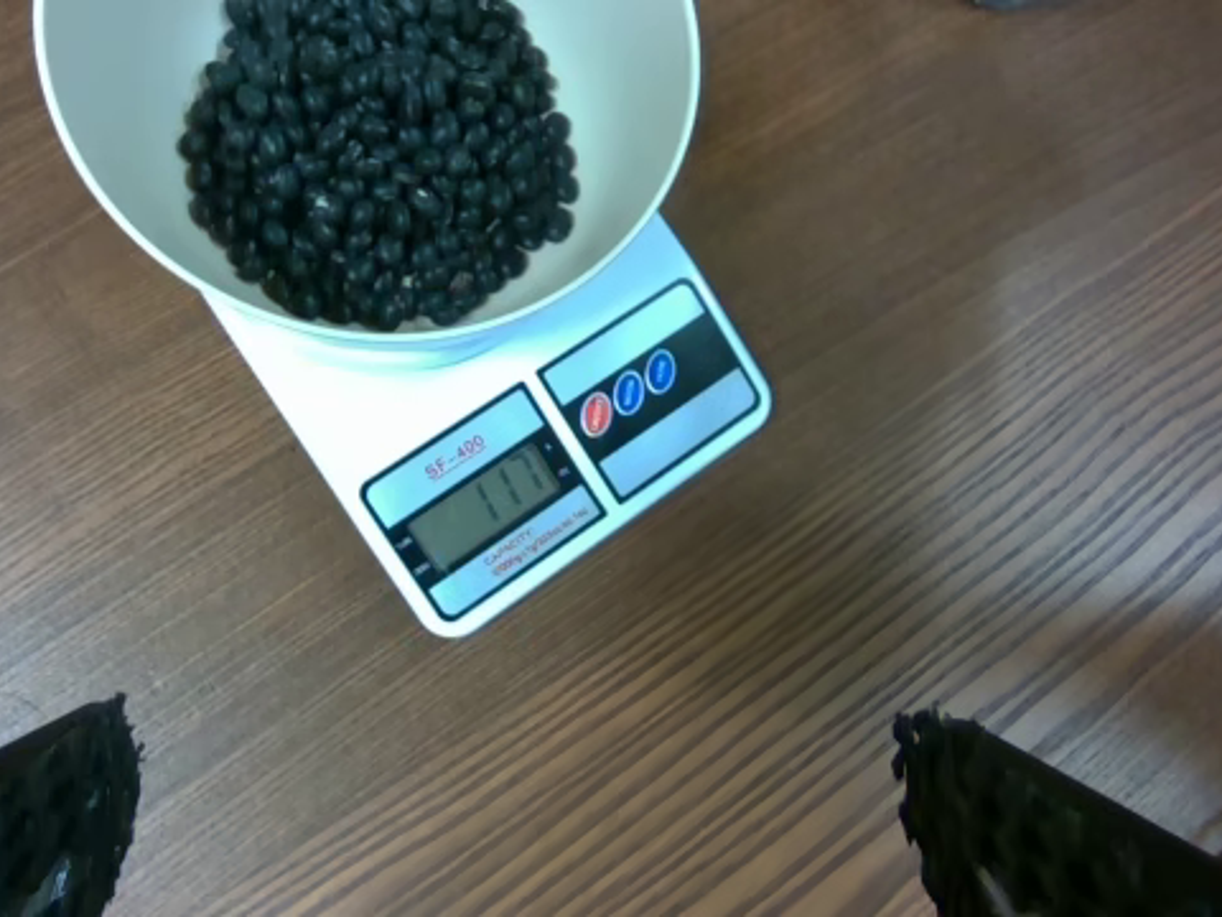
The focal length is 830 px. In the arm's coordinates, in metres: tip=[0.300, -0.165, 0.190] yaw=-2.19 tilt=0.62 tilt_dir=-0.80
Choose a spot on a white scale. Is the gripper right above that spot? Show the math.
White scale: at (495, 457)
Going straight down, the gripper lands at: (464, 641)
Gap right in the picture ≈ 0.010 m
Gap up in the picture ≈ 0.062 m
Picture right, in the arm's axes = (cos(yaw), sin(yaw)) = (cos(-2.19), sin(-2.19)) = (-0.580, -0.814)
Picture up, in the arm's axes = (-sin(yaw), cos(yaw)) = (0.814, -0.580)
Move = gap right × picture right + gap up × picture up = 0.010 × (-0.580, -0.814) + 0.062 × (0.814, -0.580) = (0.045, -0.044) m
Target = tip + move = (0.300, -0.165) + (0.045, -0.044) = (0.345, -0.209) m
Distance to move = √(0.045² + (-0.044)²) = 0.063 m
Lined up (within 0.02 m)? 0.063 ≥ 0.02, so no
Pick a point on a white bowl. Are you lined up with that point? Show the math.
White bowl: at (126, 49)
Going straight down, the gripper lands at: (464, 641)
Gap right in the picture ≈ -0.100 m
Gap up in the picture ≈ 0.167 m
Picture right, in the arm's axes = (cos(yaw), sin(yaw)) = (cos(-2.19), sin(-2.19)) = (-0.580, -0.814)
Picture up, in the arm's axes = (-sin(yaw), cos(yaw)) = (0.814, -0.580)
Move = gap right × picture right + gap up × picture up = -0.100 × (-0.580, -0.814) + 0.167 × (0.814, -0.580) = (0.194, -0.015) m
Target = tip + move = (0.300, -0.165) + (0.194, -0.015) = (0.494, -0.180) m
Distance to move = √(0.194² + (-0.015)²) = 0.195 m
Lined up (within 0.02 m)? 0.195 ≥ 0.02, so no
